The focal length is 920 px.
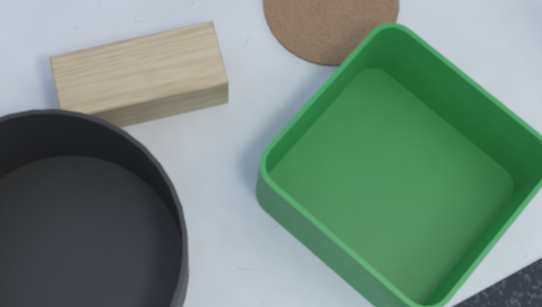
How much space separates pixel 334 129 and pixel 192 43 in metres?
0.119

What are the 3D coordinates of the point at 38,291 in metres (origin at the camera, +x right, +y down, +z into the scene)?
(-0.156, 0.092, 0.612)

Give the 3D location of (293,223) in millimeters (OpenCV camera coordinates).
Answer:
(15, 46, 600)

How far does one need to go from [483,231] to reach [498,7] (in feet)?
0.566

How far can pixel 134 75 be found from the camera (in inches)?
23.95

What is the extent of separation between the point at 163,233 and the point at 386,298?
0.158 metres

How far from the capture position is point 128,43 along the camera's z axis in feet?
2.014

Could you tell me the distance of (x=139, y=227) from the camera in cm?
62.6

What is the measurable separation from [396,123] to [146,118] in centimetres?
17.7

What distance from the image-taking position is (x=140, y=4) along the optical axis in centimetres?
67.2

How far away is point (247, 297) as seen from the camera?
0.622 m

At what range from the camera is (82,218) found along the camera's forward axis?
62.6 cm

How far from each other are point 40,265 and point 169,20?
0.199m

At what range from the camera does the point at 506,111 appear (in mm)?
582

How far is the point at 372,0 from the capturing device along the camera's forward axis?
2.224 feet

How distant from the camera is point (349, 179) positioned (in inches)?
25.34

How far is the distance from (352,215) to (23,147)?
22.7cm

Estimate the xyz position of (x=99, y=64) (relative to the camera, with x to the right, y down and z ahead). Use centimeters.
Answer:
(-11.4, -5.9, 60.9)
